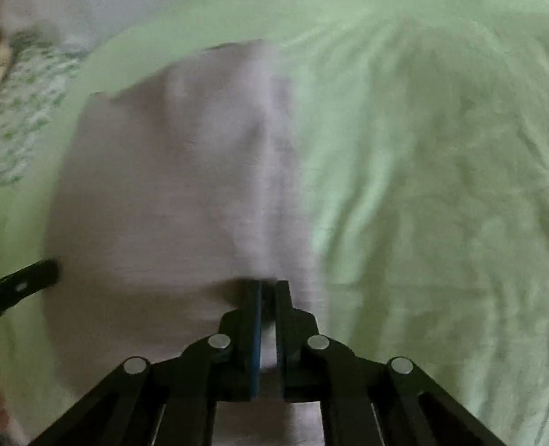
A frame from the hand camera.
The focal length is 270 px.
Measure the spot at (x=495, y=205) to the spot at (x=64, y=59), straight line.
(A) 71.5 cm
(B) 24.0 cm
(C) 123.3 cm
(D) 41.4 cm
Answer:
A
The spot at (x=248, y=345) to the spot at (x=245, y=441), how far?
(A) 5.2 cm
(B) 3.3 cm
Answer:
A
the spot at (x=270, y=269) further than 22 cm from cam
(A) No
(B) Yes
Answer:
A
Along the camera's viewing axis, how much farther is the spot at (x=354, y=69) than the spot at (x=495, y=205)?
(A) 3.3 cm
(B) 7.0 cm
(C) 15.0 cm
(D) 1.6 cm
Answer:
B
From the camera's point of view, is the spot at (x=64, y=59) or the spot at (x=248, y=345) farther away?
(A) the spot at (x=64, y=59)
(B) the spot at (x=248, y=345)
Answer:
A
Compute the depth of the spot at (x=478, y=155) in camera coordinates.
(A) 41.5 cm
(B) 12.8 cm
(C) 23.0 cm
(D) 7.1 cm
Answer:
B
